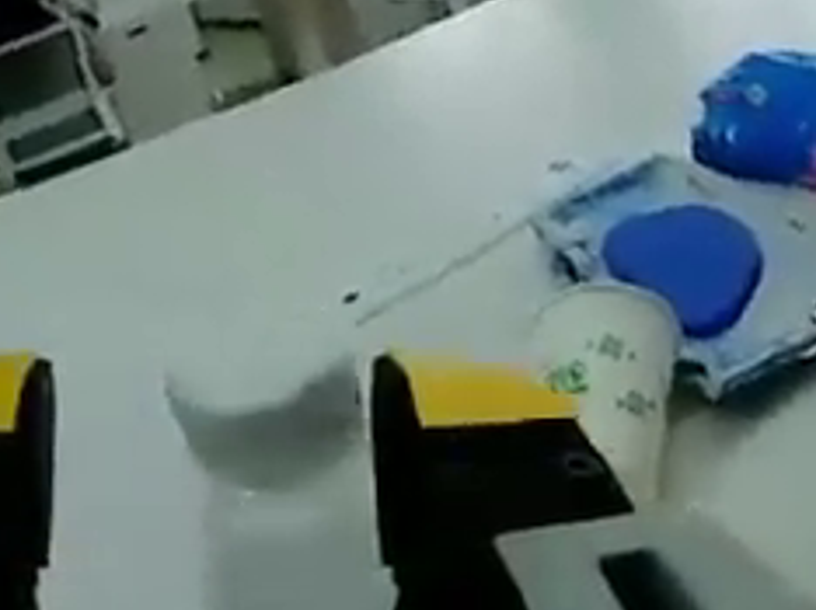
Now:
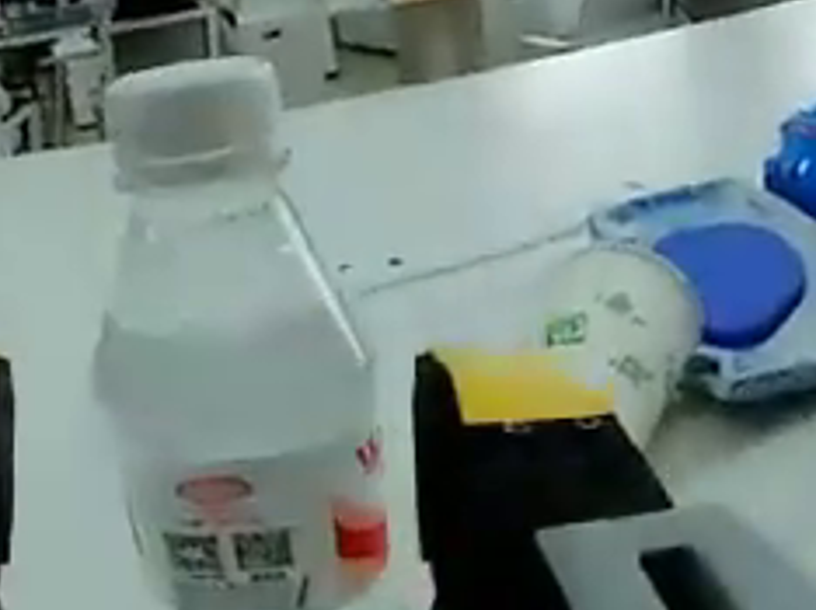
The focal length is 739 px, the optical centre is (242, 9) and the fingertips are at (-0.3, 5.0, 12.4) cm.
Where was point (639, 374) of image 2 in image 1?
[642, 405]
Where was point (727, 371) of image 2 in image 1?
[714, 371]
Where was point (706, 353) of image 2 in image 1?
[688, 355]
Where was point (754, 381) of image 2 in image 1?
[740, 376]
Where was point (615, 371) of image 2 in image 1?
[622, 409]
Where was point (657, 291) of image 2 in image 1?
[638, 319]
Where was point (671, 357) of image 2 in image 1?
[663, 377]
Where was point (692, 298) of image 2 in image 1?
[668, 312]
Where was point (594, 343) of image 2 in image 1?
[598, 389]
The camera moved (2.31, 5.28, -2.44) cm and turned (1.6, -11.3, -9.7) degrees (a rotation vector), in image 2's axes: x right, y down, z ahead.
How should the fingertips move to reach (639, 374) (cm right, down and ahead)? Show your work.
Match in image 1: (642, 405)
Lens distortion: too large to triangulate
Depth ≈ 20.1 cm
Right of the camera ≈ 13.5 cm
Down from the camera ≈ 12.4 cm
Offset = (right, down, depth) − fingertips = (13.5, 12.4, 20.1) − (-0.3, 5.0, 12.4) = (13.8, 7.4, 7.7) cm
Would closing now pinch that exact spot? no
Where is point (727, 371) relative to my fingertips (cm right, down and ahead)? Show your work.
Match in image 1: (714, 371)
Lens distortion: too large to triangulate
Depth ≈ 22.1 cm
Right of the camera ≈ 19.4 cm
Down from the camera ≈ 14.4 cm
Offset = (right, down, depth) − fingertips = (19.4, 14.4, 22.1) − (-0.3, 5.0, 12.4) = (19.7, 9.4, 9.7) cm
Would closing now pinch that exact spot? no
